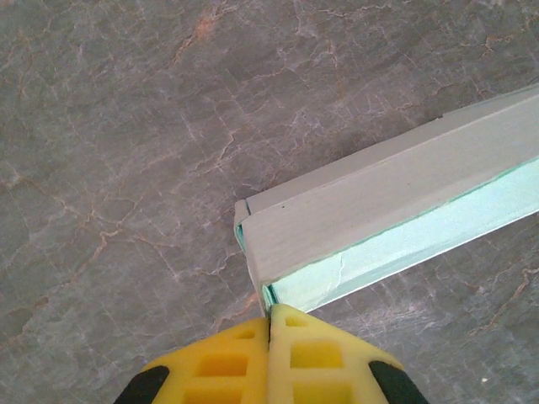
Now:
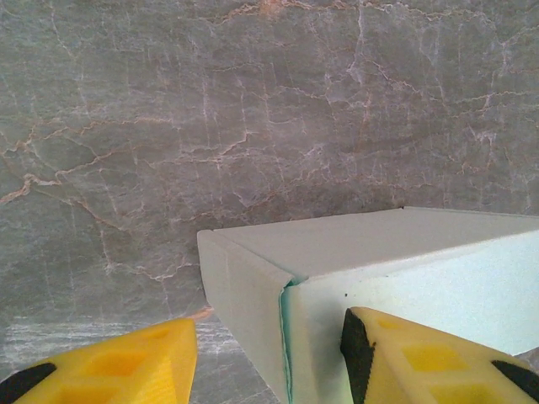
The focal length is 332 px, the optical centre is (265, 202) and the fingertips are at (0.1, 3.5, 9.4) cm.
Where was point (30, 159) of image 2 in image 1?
[99, 222]
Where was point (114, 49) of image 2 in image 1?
[115, 126]
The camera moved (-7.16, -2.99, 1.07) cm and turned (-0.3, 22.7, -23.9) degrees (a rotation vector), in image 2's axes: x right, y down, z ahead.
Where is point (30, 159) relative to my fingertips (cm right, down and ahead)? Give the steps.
In image 1: (99, 222)
Lens distortion: small
Corrected for the turn = (99, 222) rotated by (0.3, -22.7, 23.9) degrees = (-106, 99)
Disparity in x = -106 - 30 = -136 px
Pixels from centre = -106 - 265 = -371 px
Depth = (focal length * move right - pixels from centre * move ahead) / disparity = (332 * (-7.16) - (-371) * 1.07) / (-136) = (-2377.12 - (-396.97)) / (-136) = -1980.15 / (-136) = 14.6 cm
Right of the camera = (x - centre x) * depth / focal length = (30 - 265) * 14.6 / 332 = -10.3 cm
Down from the camera = (y - centre y) * depth / focal length = (159 - 202) * 14.6 / 332 = -1.9 cm
From the fingertips = (right, down, depth) - fingertips = (-10.3, -1.9, 14.6) - (0.1, 3.5, 9.4) = (-10.4, -5.4, 5.2) cm
If I closed now, would that point be between the fingertips? no
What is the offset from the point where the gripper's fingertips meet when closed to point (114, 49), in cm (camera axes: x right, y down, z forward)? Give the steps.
In image 1: (115, 126)
Lens distortion: small
Corrected for the turn = (115, 126) rotated by (0.3, -22.7, 23.9) degrees = (-20, -1)
Disparity in x = -20 - 114 = -134 px
Pixels from centre = -20 - 265 = -285 px
Depth = (focal length * move right - pixels from centre * move ahead) / disparity = (332 * (-7.16) - (-285) * 1.07) / (-134) = (-2377.12 - (-304.95)) / (-134) = -2072.17 / (-134) = 15.5 cm
Right of the camera: about -7.1 cm
Down from the camera: about -7.3 cm
From the fingertips = (right, down, depth) - fingertips = (-7.1, -7.3, 15.5) - (0.1, 3.5, 9.4) = (-7.2, -10.8, 6.1) cm
If I closed now, would that point be between the fingertips? no
